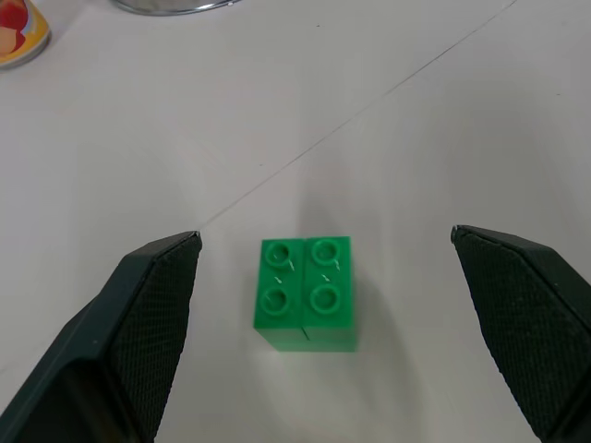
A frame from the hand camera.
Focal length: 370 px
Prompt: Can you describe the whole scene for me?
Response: Two dark, textured gripper fingers reach in from the lower corners, with a green studded block resting between them on a pale tabletop. A thin dark line runs diagonally across the surface. At the top edge, part of a yellow and red item and part of a shiny metallic object are visible.

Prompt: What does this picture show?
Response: A green toy block with round studs on top sits on a pale surface between two dark gripper fingers.

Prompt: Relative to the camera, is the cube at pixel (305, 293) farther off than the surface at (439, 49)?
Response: no

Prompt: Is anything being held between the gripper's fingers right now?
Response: No, the fingers are open and not holding anything.

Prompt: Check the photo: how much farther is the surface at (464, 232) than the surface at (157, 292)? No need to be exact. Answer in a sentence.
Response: How much farther the surface at (464, 232) is than the surface at (157, 292) from the camera: 25 millimetres.

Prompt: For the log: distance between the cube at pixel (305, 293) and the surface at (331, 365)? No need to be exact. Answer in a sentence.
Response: In the real scene, the cube at pixel (305, 293) and the surface at (331, 365) are separated by 38 millimetres, point to point.

